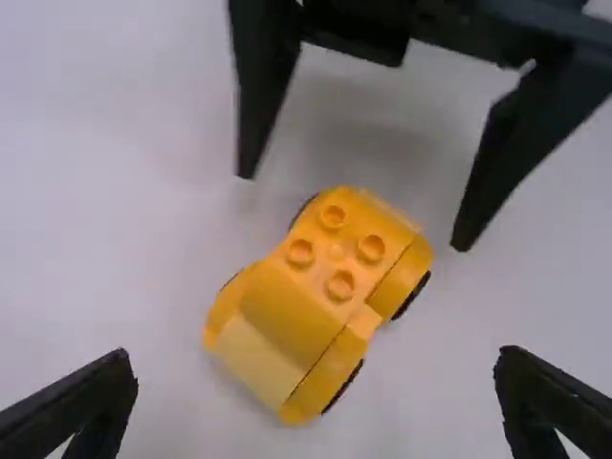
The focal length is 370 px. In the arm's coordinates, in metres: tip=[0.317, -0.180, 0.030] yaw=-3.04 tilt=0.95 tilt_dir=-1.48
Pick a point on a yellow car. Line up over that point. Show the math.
Yellow car: pixel (316, 296)
Going straight down, the gripper lands at: (315, 382)
Offset right in the image ≈ 0.000 m
Offset up in the image ≈ 0.023 m
Image right, in the arm's axes = (cos(yaw), sin(yaw)) = (cos(-3.04), sin(-3.04)) = (-0.995, -0.101)
Image up, in the arm's axes = (-sin(yaw), cos(yaw)) = (0.101, -0.995)
Move = offset right * image right + offset up * image up = 0.000 * (-0.995, -0.101) + 0.023 * (0.101, -0.995) = (0.002, -0.023) m
New position = tip + move = (0.317, -0.180) + (0.002, -0.023) = (0.319, -0.203) m
Distance to move = sqrt(0.002^2 + (-0.023)^2) = 0.023 m
Lined up already (within 0.02 m)? 0.023 >= 0.02, so no
